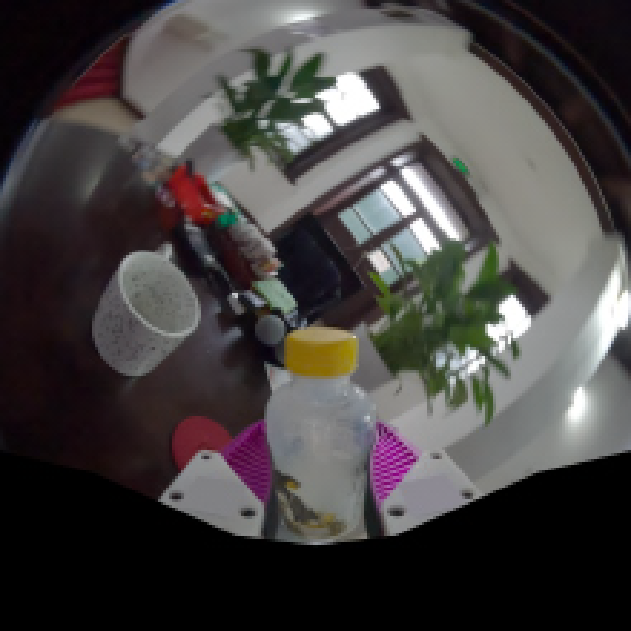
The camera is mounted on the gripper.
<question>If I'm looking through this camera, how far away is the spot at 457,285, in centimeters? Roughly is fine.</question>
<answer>55 cm</answer>
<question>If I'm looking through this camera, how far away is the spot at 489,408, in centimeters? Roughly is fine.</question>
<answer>46 cm</answer>
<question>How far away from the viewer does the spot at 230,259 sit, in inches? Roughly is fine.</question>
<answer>19 in</answer>
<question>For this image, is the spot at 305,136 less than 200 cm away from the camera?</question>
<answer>no</answer>
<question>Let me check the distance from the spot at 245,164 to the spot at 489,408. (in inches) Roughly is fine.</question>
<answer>130 in</answer>
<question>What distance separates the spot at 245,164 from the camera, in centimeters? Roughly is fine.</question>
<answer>266 cm</answer>
